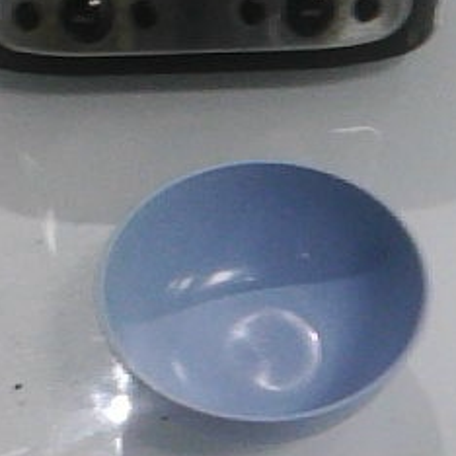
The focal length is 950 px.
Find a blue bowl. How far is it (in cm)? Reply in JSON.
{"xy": [262, 287], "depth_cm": 44.0}
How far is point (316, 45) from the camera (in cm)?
51.0
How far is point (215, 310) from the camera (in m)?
0.434
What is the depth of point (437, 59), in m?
0.551
